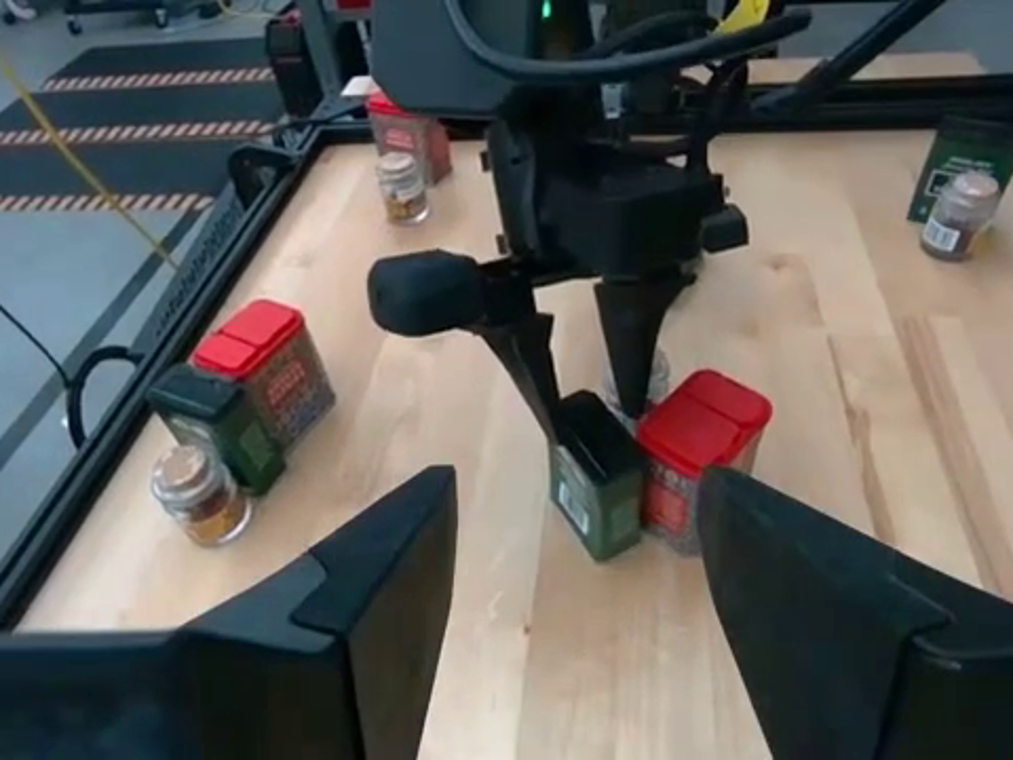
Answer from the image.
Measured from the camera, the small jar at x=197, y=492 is 0.392 m away.
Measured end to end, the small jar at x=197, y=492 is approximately 0.066 m.
